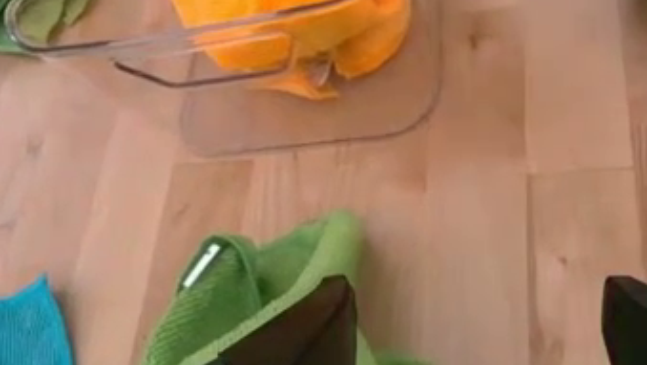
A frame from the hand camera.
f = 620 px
**how far away is the spot at <155, 186> from the camera in this shot
[A] 0.352 m
[B] 0.697 m**
A

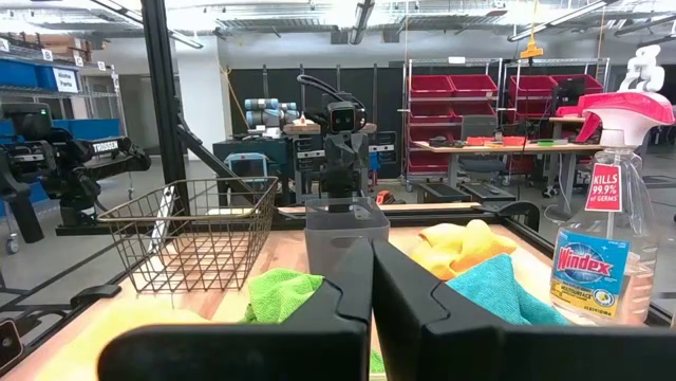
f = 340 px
**how far away is the spot at <556, 37> from the camera in this shot
[A] 4.568 m
[B] 3.080 m
[C] 2.076 m**
A

